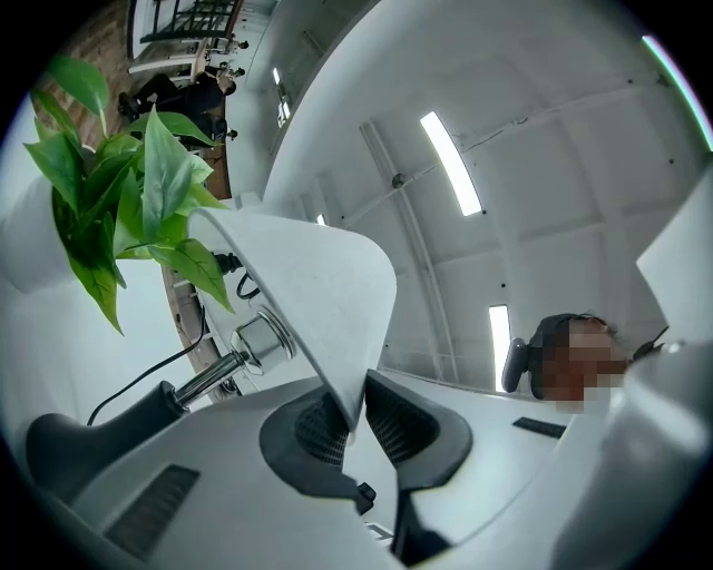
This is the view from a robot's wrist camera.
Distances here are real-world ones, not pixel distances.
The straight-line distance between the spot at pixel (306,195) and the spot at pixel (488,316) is 5.0 m.
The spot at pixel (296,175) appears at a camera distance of 3.4 m.
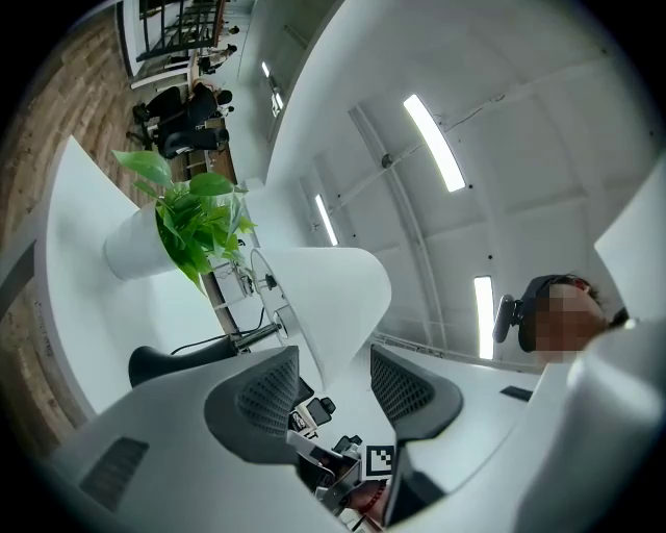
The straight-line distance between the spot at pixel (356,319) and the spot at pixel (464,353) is 3.8 m.
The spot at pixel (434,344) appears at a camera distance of 2.9 m.
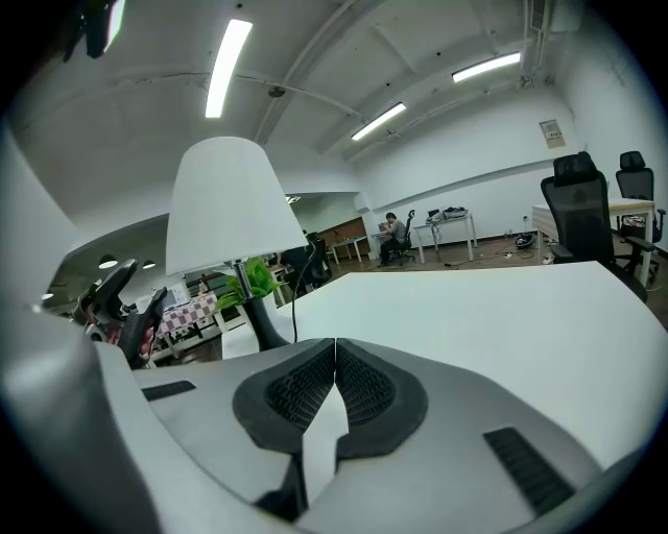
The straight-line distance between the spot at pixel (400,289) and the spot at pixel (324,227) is 5.7 m.
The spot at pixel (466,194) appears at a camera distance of 2.9 m.
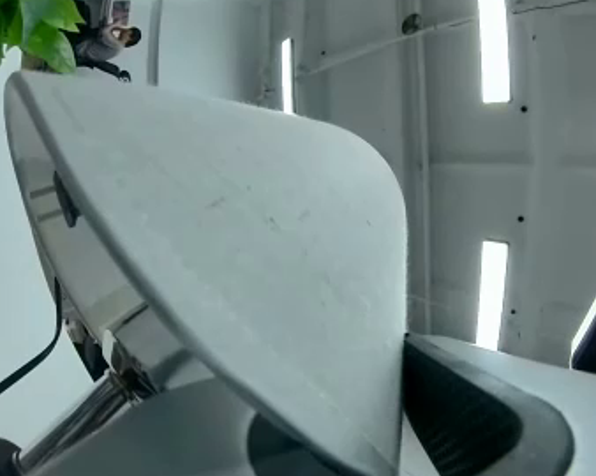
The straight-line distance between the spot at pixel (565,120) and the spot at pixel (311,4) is 3.8 m.
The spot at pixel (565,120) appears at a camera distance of 1.3 m.
